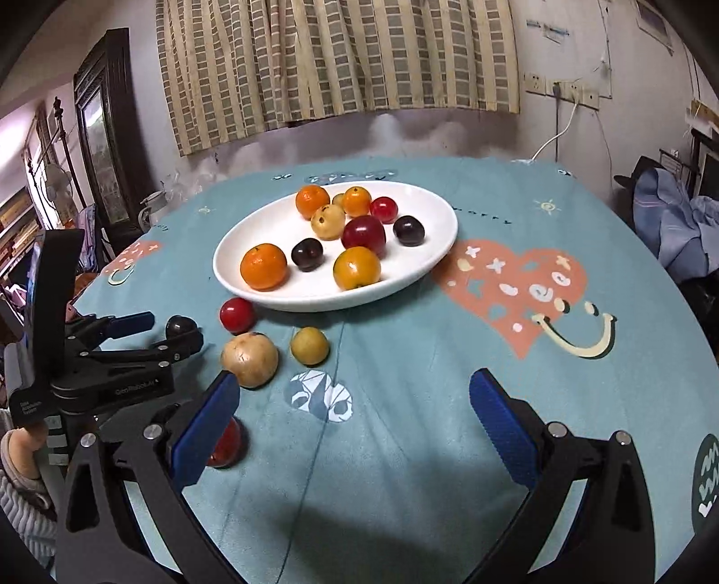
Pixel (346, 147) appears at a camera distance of 39 inches.
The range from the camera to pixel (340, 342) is 8 inches.
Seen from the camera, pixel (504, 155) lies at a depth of 33 inches.
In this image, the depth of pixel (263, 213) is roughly 14 inches.
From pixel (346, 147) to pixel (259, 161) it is 16 inches.
